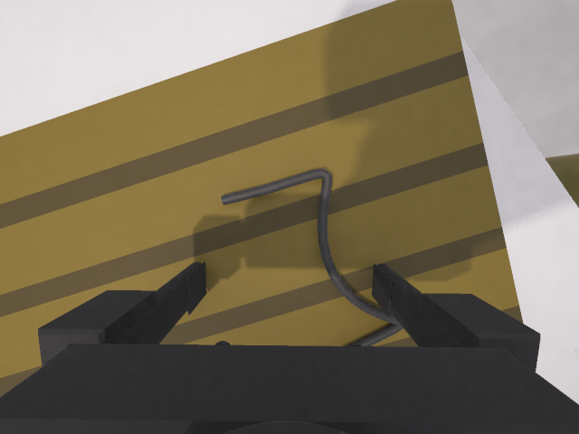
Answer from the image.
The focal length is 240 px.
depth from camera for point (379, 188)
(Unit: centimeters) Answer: 13.9cm
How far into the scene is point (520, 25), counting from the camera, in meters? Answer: 0.994m
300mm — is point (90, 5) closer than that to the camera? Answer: Yes
